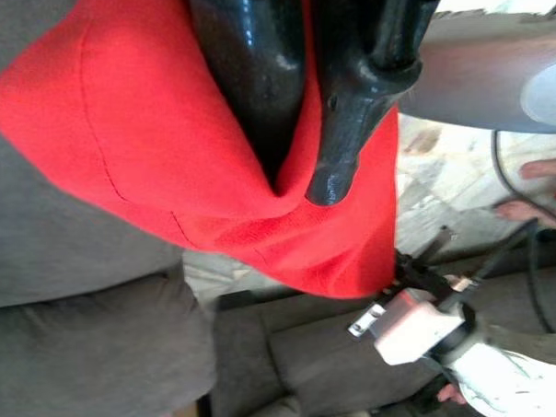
**i need the depth for the spot at pixel x=91, y=317
In centimeters, please.**
Approximately 57.0 cm.

**depth of the spot at pixel x=443, y=90
In centimeters, please.**
Roughly 31.3 cm from the viewpoint.

**Give me the direct distance from the spot at pixel x=443, y=90 to the spot at pixel x=167, y=217. In centimeters, please.**
Roughly 29.3 cm in a straight line.

